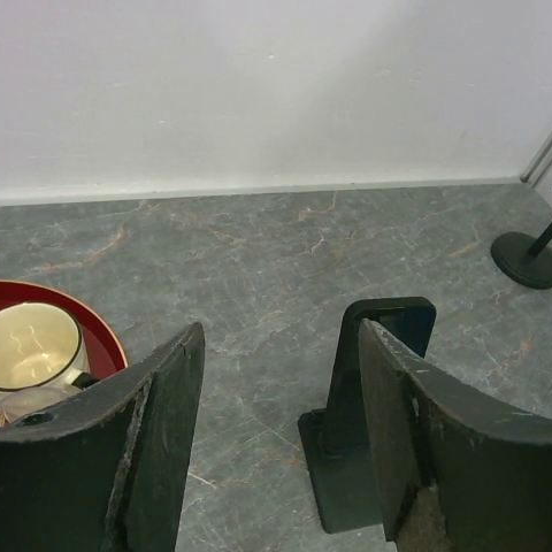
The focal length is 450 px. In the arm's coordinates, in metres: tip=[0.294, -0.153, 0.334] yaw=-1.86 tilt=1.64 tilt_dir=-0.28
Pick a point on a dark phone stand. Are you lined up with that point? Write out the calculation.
Dark phone stand: pixel (335, 442)
Where the gripper would land if lowered vertically: below the image
Gap right in the image ≈ 0.088 m
Gap up in the image ≈ 0.075 m
Image right, in the arm's axes = (cos(yaw), sin(yaw)) = (cos(-1.86), sin(-1.86)) = (-0.285, -0.958)
Image up, in the arm's axes = (-sin(yaw), cos(yaw)) = (0.958, -0.285)
Move = gap right × image right + gap up × image up = 0.088 × (-0.285, -0.958) + 0.075 × (0.958, -0.285) = (0.047, -0.106) m
Goal = tip + move = (0.294, -0.153) + (0.047, -0.106) = (0.341, -0.259) m
Length of the move = √(0.047² + (-0.106)²) = 0.116 m
Lined up (within 0.02 m)? 0.116 ≥ 0.02, so no
